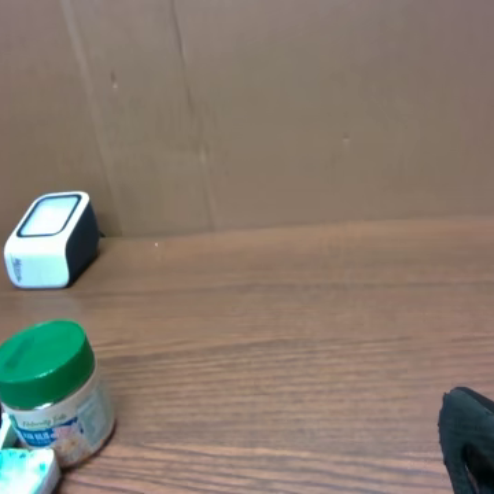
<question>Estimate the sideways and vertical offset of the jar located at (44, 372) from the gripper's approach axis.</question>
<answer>11.7 centimeters to the left; 11.9 centimeters down</answer>
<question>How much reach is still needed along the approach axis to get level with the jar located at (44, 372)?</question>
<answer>14.9 centimeters</answer>
